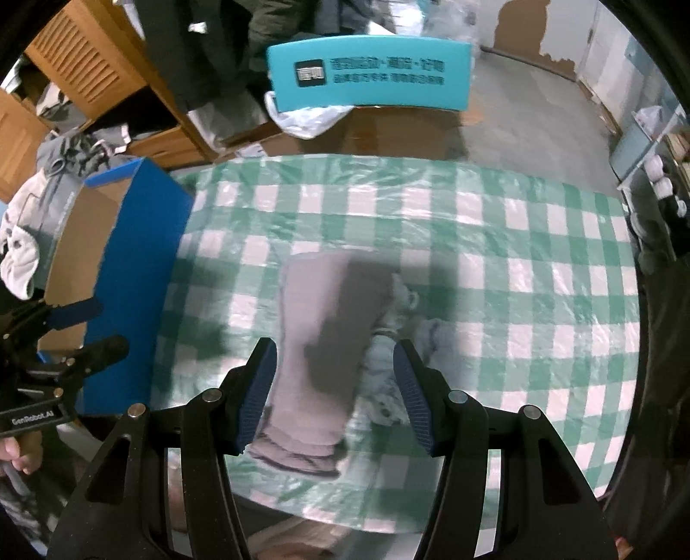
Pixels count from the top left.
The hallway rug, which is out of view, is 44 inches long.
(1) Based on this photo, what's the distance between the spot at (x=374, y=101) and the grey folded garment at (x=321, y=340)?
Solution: 402 mm.
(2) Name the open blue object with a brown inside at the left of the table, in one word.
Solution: Box
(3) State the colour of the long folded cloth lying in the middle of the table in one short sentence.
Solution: The folded cloth is grey.
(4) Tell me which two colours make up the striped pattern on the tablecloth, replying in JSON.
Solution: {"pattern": "checked, not striped", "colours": ["green", "white"]}
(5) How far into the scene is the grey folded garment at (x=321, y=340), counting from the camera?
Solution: 214 mm.
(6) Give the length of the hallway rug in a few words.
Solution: 44 inches long
